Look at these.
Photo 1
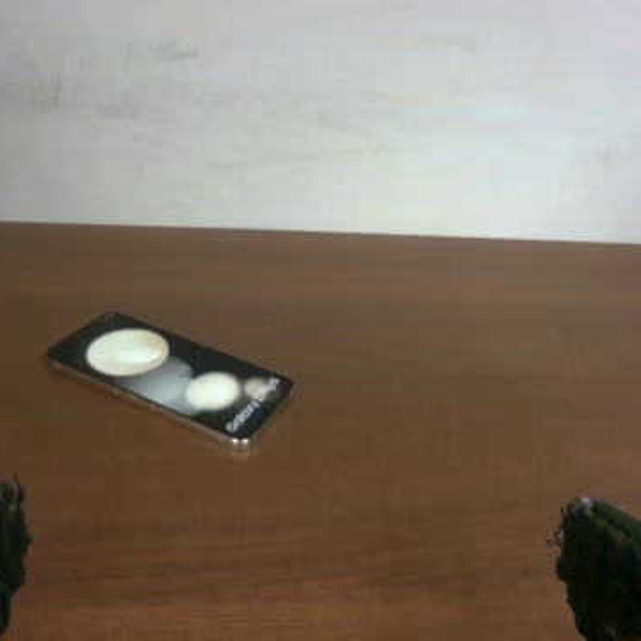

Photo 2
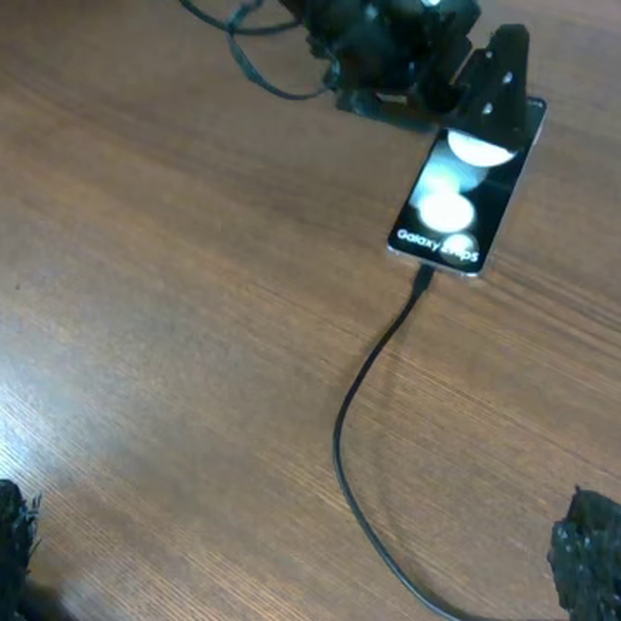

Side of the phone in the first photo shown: left.
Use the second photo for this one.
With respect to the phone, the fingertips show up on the left side of the frame.
